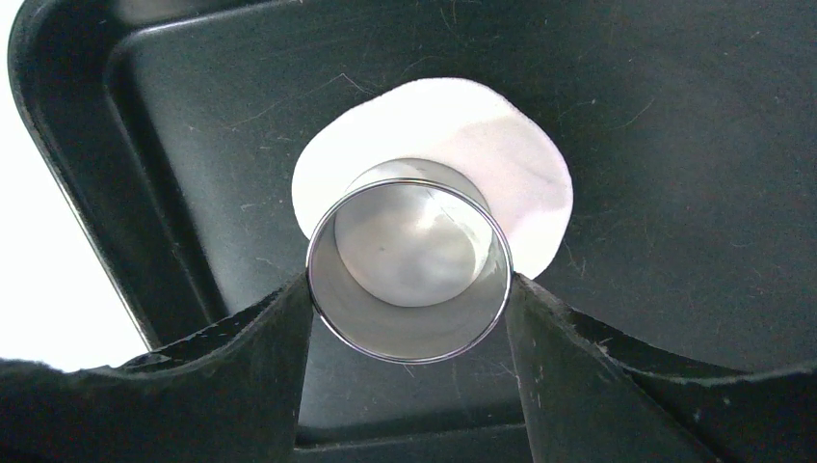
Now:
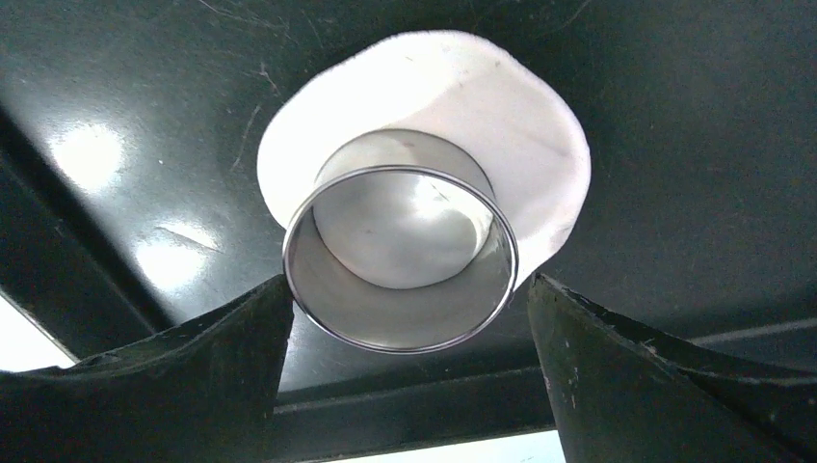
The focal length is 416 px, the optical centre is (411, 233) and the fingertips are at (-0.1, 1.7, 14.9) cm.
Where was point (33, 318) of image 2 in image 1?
[145, 336]
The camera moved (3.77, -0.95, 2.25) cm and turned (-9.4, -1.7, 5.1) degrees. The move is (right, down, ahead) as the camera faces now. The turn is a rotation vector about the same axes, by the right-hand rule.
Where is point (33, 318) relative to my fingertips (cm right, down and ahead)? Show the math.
In image 1: (145, 336)
Lens distortion: small
Without the rotation = (145, 336) rotated by (9.4, 1.7, -5.1) degrees = (176, 286)
Disparity in x = 176 - 33 = 143 px
Pixels from centre = 176 - 411 = -235 px
Depth = (focal length * move right - pixels from centre * move ahead) / disparity = (416 * 3.77 - (-235) * 2.25) / 143 = (1568.32 - (-528.75)) / 143 = 2097.07 / 143 = 14.7 cm
Right of the camera ~ -13.6 cm
Down from the camera ~ 3.1 cm
Offset = (right, down, depth) - fingertips = (-13.6, 3.1, 14.7) - (-0.1, 1.7, 14.9) = (-13.5, 1.4, -0.2) cm
Would closing now pinch that exact spot? no
